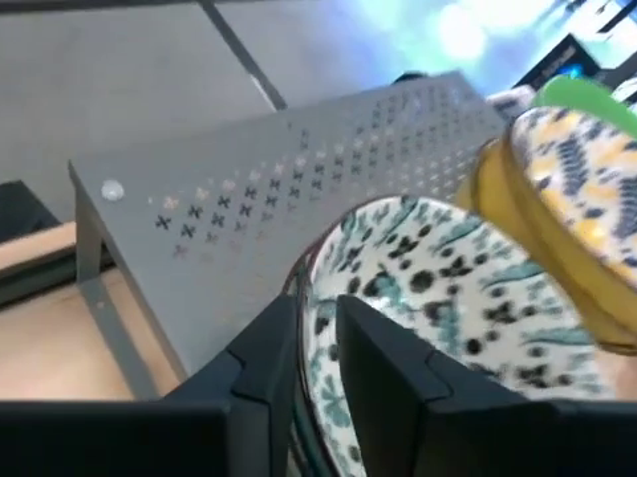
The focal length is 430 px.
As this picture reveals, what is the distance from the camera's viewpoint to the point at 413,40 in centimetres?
238.0

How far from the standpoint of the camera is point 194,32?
1669mm

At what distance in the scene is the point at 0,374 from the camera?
235mm

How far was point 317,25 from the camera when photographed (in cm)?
205.8

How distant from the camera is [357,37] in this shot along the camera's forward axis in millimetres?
2152

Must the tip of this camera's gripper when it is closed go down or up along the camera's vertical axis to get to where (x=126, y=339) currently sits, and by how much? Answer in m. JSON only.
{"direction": "down", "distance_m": 0.048}

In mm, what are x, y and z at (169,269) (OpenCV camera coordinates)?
(-61, 13, 169)

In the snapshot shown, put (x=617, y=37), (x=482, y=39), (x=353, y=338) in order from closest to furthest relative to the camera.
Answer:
(x=353, y=338) → (x=617, y=37) → (x=482, y=39)

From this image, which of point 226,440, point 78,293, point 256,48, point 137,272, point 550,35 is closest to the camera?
point 226,440

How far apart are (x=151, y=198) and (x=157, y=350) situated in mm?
143

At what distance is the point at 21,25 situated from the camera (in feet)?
4.33

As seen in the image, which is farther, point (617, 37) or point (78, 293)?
point (617, 37)

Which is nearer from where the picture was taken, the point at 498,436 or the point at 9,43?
the point at 498,436

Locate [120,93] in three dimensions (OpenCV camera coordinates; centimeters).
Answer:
(-65.3, -47.8, 135.8)

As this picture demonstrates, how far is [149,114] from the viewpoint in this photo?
4.488ft

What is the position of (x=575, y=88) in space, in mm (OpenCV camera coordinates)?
(178, -105, 315)

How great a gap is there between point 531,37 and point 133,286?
3589 mm

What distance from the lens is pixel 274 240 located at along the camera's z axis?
19.5 centimetres

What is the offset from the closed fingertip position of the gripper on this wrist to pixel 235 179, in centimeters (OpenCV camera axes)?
(-4.0, -4.8, 9.3)

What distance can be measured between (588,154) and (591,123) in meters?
0.02

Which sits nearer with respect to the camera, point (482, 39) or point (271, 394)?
point (271, 394)

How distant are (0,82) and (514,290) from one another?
1.51m

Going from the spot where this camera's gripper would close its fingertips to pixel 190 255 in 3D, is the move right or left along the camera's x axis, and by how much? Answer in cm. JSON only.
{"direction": "left", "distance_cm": 5.4}

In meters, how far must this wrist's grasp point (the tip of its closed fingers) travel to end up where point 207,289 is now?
0.08

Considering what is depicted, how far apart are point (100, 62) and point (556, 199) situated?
1.54m

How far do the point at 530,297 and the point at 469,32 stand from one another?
2.98 meters

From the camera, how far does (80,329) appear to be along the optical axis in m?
0.27
